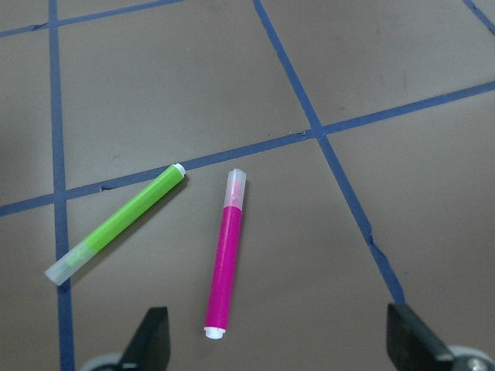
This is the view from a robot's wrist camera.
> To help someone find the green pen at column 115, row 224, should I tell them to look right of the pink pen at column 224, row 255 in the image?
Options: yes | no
no
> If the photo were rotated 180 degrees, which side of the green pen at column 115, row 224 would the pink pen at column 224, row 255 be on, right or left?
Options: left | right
left
